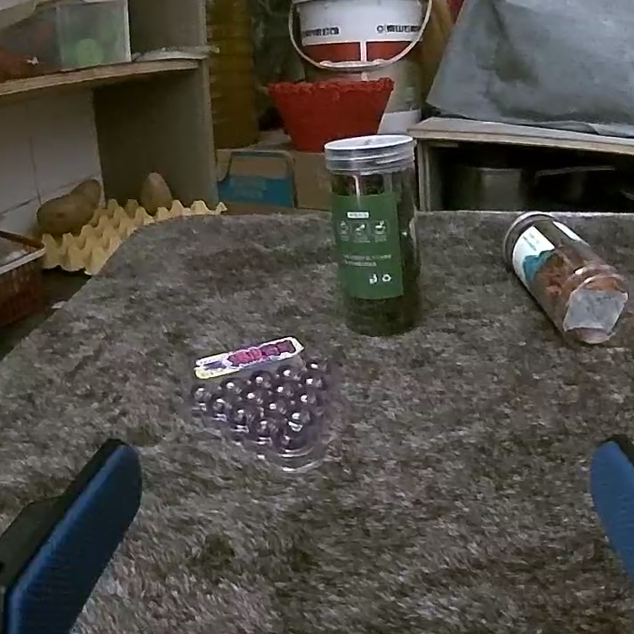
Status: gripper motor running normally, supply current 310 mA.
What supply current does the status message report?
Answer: 310 mA
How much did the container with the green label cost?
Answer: I can't tell its price from the photo.
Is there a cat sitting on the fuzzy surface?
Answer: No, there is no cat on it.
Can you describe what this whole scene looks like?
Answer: A fuzzy grey-brown surface holds a standing container with a green label, a clear container lying on its side, and a clear plastic pack of dark round pieces. Behind it are cluttered shelves, a yellow egg-tray-like holder, a red container and a white bucket with a handle. Two blue gripper fingers show at the lower edges.
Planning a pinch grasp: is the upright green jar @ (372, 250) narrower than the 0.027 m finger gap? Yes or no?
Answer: No
